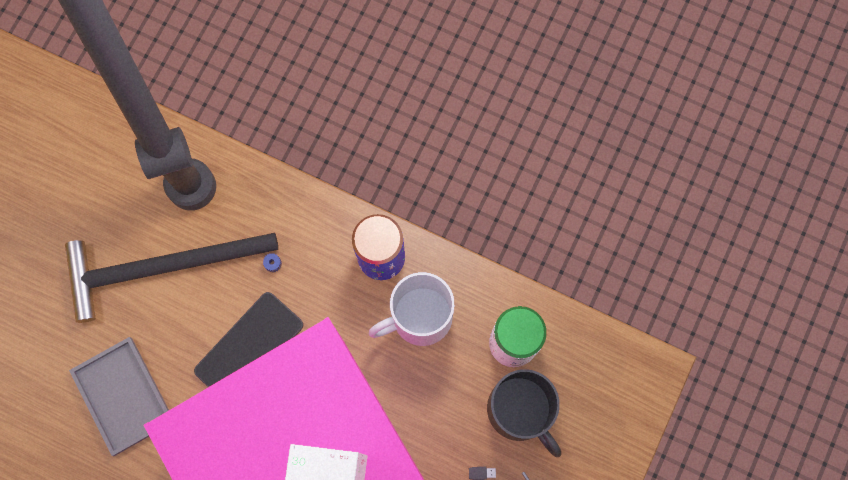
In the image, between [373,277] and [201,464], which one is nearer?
[201,464]

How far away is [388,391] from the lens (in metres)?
1.429

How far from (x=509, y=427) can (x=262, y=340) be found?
354 mm

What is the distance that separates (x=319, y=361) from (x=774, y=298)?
4.620ft

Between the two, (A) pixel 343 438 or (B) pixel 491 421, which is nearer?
(A) pixel 343 438

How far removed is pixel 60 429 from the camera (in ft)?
4.662

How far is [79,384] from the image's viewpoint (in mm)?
1422

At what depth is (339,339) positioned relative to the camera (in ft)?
3.981

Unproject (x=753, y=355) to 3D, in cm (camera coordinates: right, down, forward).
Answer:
(71.1, 24.9, 227.8)

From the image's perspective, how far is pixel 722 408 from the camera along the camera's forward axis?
2.254 m

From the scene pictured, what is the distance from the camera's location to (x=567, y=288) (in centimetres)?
231.2

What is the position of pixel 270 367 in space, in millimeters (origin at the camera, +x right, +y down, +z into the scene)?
(-176, 146, 1207)

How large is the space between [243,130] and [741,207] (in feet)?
3.708

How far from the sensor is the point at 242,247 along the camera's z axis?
1.448m

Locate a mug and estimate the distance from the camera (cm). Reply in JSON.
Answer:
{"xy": [419, 310], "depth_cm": 144.9}

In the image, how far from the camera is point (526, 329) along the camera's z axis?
4.344 ft

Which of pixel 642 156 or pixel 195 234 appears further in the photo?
pixel 642 156

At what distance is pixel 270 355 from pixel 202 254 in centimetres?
29.0
